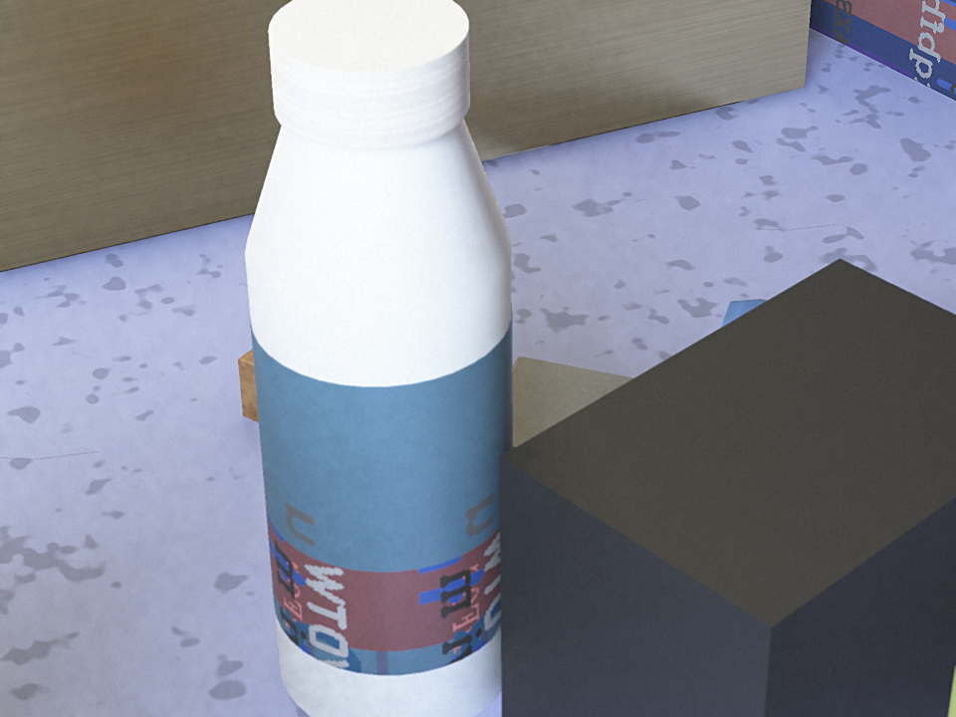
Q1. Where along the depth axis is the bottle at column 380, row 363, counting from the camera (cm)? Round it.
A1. 35

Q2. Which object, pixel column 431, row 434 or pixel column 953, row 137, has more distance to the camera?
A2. pixel column 953, row 137

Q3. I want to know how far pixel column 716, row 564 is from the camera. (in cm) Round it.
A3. 34

